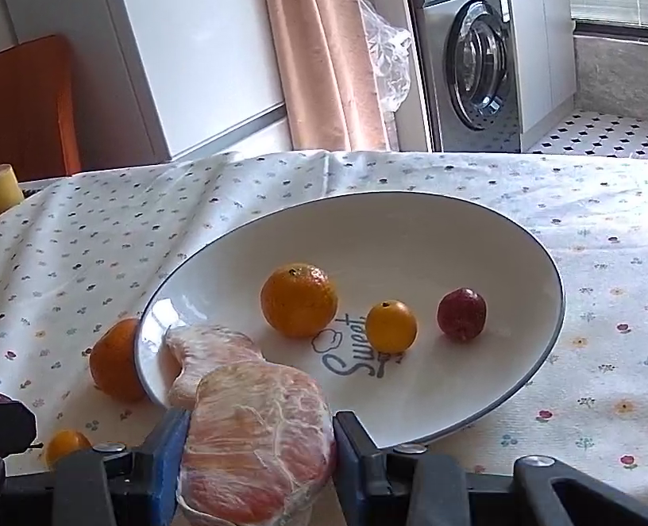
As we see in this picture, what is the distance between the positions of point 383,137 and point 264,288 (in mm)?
1183

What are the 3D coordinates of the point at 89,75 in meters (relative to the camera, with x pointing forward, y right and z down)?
(1.119, -0.480, -0.395)

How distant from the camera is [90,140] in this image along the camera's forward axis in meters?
1.230

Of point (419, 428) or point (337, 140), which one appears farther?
point (337, 140)

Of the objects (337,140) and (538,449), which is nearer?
(538,449)

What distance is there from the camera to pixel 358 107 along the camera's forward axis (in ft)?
4.494

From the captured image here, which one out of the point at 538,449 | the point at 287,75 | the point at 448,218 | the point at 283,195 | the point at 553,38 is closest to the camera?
the point at 538,449

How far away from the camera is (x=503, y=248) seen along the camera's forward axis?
0.303 m

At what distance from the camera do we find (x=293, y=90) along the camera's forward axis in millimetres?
1272

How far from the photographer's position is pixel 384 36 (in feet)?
4.732

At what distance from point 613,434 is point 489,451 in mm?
55

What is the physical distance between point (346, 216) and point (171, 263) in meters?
0.128

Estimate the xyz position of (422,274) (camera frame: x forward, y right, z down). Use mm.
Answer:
(330, 55, 6)

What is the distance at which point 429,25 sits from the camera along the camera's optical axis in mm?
1600

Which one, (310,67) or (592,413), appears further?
(310,67)

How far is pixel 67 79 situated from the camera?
3.531 ft

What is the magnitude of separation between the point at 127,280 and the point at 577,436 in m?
0.314

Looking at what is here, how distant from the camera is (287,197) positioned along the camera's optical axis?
0.481m

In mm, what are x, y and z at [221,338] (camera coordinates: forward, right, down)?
(277, -49, 36)

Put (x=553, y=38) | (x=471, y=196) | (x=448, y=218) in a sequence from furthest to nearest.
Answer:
(x=553, y=38)
(x=471, y=196)
(x=448, y=218)

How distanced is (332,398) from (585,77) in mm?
2727

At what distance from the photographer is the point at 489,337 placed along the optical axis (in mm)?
276

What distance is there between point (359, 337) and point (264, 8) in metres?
1.074
